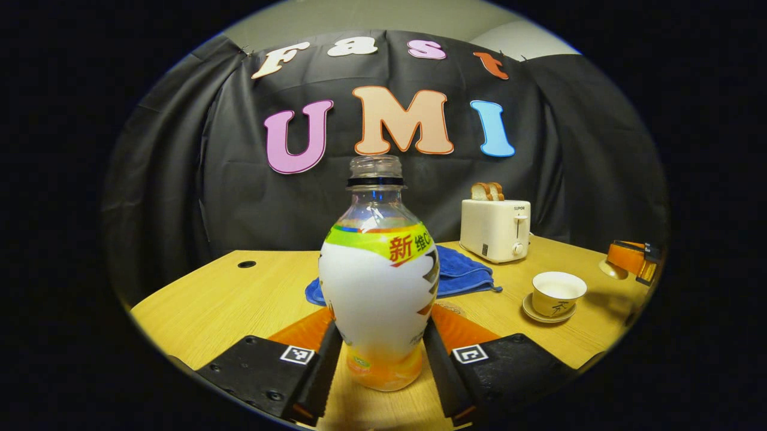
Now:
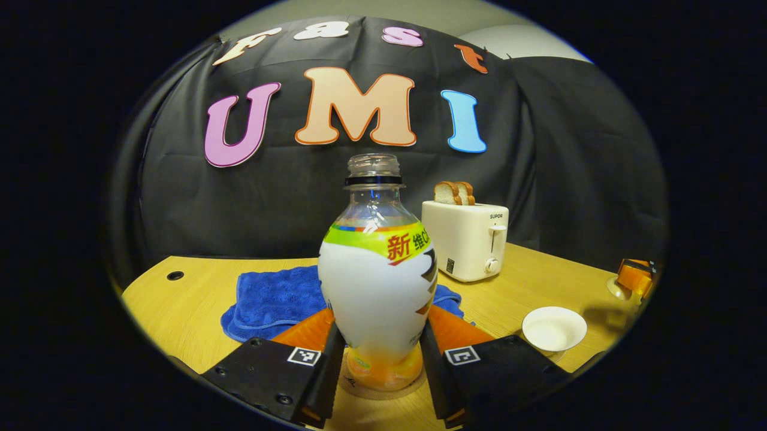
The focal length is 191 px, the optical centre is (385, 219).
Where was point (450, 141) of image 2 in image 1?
[483, 147]
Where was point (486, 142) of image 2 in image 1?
[514, 146]
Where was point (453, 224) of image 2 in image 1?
[485, 216]
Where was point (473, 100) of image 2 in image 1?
[499, 108]
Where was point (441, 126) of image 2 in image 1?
[474, 134]
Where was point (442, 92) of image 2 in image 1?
[471, 103]
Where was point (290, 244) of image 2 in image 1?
hidden
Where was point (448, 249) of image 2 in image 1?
[482, 236]
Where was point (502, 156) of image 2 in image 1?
[530, 158]
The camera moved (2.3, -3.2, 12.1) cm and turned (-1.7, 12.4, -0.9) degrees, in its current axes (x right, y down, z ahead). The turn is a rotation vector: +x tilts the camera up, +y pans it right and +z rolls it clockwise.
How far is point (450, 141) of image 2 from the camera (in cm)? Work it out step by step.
Same point in image 1: (483, 147)
Lens distortion: too large to triangulate
Depth by eye: about 66.6 cm
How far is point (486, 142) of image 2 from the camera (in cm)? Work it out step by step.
Same point in image 1: (514, 146)
Lens distortion: too large to triangulate
Depth by eye: about 70.1 cm
